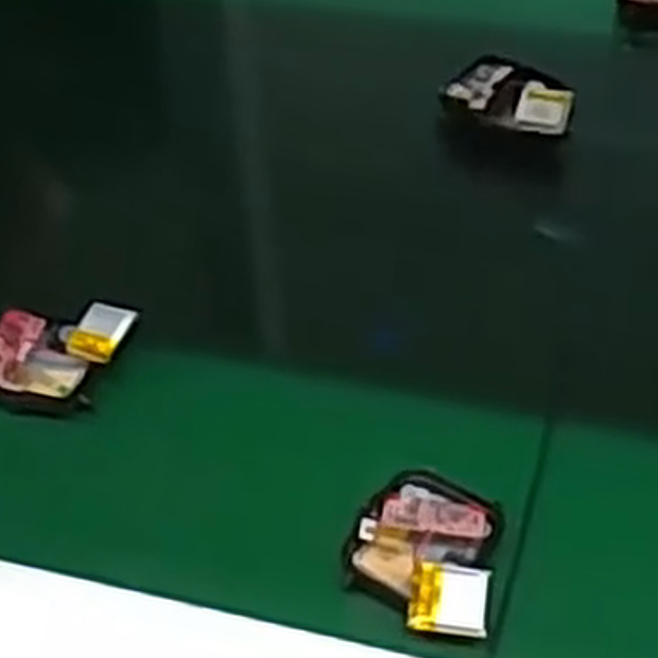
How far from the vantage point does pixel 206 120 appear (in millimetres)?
786

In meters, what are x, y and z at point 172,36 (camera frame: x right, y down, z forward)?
(-0.090, -0.167, 0.755)

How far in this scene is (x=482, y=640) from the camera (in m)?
0.36

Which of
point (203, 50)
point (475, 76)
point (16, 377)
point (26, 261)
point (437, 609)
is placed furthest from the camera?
point (26, 261)

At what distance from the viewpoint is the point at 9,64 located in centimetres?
123.4

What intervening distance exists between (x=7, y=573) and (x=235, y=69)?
1.397ft

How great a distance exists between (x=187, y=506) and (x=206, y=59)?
418mm

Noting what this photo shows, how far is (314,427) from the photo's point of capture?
435 millimetres

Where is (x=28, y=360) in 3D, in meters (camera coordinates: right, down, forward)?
(-0.103, 0.011, 0.442)

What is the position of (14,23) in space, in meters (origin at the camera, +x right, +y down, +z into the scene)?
(-0.294, -0.285, 1.223)

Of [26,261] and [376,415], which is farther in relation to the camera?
[26,261]

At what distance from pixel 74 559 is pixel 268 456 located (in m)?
0.07

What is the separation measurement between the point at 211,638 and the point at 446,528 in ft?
0.30

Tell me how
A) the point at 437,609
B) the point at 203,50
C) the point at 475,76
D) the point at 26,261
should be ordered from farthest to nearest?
the point at 26,261 > the point at 203,50 > the point at 475,76 > the point at 437,609

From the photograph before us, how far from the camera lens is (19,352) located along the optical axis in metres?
0.44

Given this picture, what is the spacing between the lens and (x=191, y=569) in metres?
0.38

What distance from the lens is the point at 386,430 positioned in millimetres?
433

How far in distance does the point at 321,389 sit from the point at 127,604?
102 mm

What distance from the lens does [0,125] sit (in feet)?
4.09

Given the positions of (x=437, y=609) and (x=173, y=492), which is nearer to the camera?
(x=437, y=609)

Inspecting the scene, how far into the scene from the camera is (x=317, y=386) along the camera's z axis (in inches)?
18.07

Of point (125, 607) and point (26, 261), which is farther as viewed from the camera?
point (26, 261)
